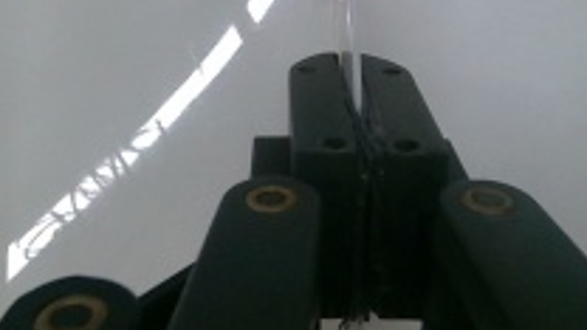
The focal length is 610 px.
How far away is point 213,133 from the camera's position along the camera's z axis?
0.572 feet

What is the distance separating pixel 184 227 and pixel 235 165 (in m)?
0.023

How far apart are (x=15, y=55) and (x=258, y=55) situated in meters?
0.072

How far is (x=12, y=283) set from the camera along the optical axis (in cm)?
18.0

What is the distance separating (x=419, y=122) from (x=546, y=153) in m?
0.087

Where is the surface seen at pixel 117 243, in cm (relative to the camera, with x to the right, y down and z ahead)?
(-5.0, 2.2, 17.7)

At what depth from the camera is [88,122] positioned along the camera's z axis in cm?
17.8

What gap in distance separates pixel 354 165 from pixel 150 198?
0.335 ft

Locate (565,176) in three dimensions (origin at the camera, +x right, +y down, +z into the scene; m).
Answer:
(0.075, 0.003, 0.167)

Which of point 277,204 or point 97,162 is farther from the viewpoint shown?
point 97,162

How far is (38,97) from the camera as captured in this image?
7.04 inches

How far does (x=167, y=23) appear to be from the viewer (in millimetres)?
175

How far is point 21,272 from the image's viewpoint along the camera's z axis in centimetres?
18.0

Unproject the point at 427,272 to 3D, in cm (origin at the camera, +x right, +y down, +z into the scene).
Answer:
(2.0, 1.6, 9.1)

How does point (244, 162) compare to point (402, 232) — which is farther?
point (244, 162)

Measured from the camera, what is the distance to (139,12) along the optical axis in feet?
0.577

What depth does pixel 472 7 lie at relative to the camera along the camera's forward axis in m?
0.168

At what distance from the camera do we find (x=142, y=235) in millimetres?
176

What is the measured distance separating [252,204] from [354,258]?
0.020 metres

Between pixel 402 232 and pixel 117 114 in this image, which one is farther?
pixel 117 114

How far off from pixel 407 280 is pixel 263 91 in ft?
0.307
